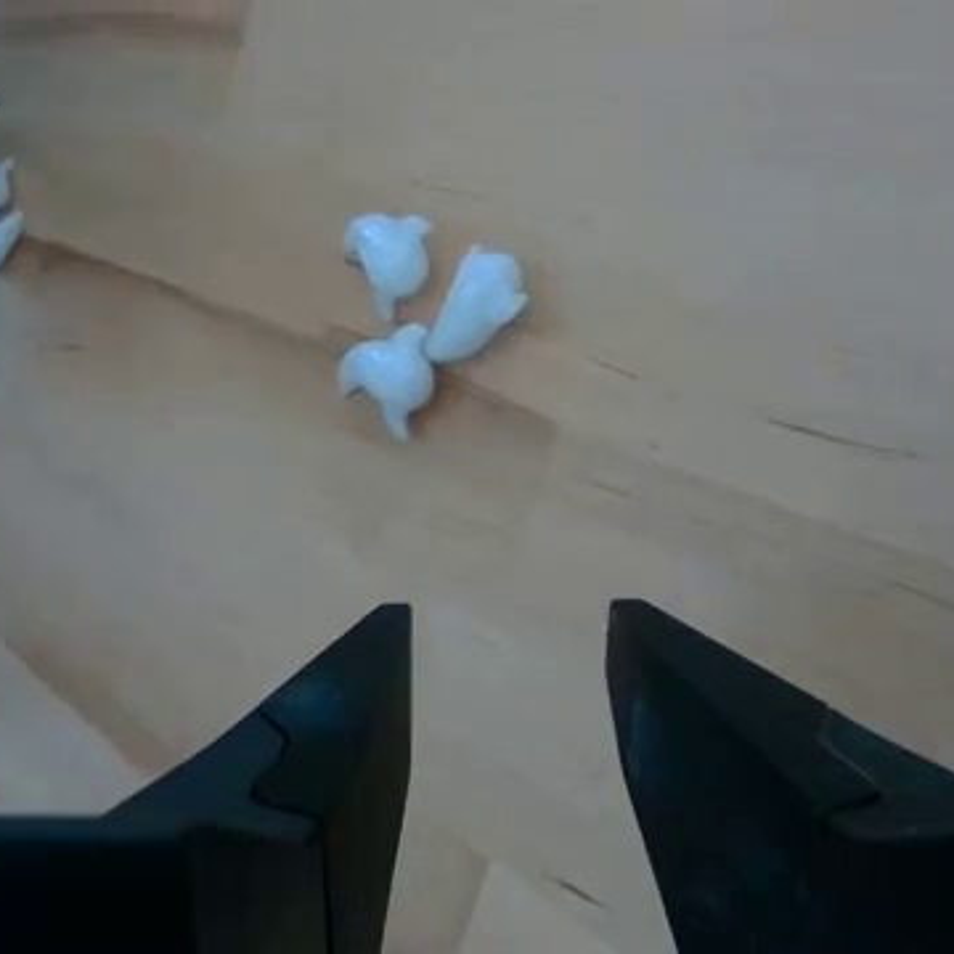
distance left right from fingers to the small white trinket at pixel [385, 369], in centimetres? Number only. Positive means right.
-2.3
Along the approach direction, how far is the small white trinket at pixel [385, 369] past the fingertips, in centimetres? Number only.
9.7
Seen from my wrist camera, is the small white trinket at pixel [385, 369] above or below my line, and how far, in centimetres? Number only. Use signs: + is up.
+1.1
